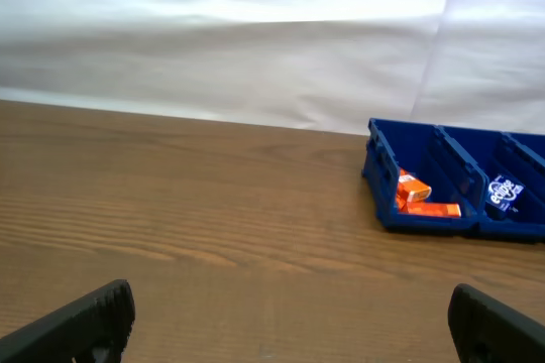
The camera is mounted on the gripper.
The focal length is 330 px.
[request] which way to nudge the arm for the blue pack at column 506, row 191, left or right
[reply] right
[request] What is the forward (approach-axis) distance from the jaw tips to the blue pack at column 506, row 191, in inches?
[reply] 11.3
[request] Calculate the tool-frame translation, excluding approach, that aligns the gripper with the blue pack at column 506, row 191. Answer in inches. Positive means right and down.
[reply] (9.7, 4.3)
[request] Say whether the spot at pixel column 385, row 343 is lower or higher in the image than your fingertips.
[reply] lower
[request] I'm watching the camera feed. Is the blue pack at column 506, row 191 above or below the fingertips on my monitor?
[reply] above
